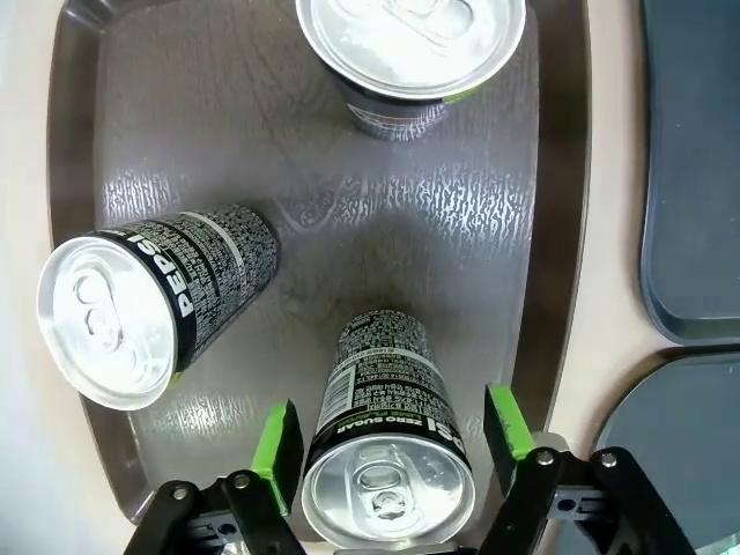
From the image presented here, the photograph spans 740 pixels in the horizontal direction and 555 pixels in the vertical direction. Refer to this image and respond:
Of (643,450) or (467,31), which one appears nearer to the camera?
(467,31)

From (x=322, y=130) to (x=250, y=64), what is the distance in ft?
0.174

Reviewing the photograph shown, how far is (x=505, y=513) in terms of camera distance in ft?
0.262

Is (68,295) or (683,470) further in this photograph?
(683,470)

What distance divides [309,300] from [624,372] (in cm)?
20.5

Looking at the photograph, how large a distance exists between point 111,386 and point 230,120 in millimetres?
146

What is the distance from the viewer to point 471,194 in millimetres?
204

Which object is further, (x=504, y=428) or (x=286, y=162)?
(x=286, y=162)

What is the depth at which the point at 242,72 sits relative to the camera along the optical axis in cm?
19.0

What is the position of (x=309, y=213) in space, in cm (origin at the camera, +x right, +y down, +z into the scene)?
(-3.1, -3.6, 20.9)

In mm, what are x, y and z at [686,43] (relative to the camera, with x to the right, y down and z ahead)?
(194, -147, 172)

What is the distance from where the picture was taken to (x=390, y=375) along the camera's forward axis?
5.87 inches

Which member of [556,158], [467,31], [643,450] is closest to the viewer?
[467,31]

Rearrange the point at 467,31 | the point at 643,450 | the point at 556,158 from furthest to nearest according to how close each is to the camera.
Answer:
the point at 643,450, the point at 556,158, the point at 467,31

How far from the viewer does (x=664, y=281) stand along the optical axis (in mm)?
214

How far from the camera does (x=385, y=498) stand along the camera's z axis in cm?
11.2

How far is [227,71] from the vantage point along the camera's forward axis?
0.190 m

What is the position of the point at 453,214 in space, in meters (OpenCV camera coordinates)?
(0.042, -0.035, 0.207)

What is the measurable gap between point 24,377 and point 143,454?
0.423 ft

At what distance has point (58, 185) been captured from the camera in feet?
0.620

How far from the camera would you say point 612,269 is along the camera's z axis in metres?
0.215

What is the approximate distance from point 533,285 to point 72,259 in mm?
208

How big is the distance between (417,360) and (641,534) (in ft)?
0.366
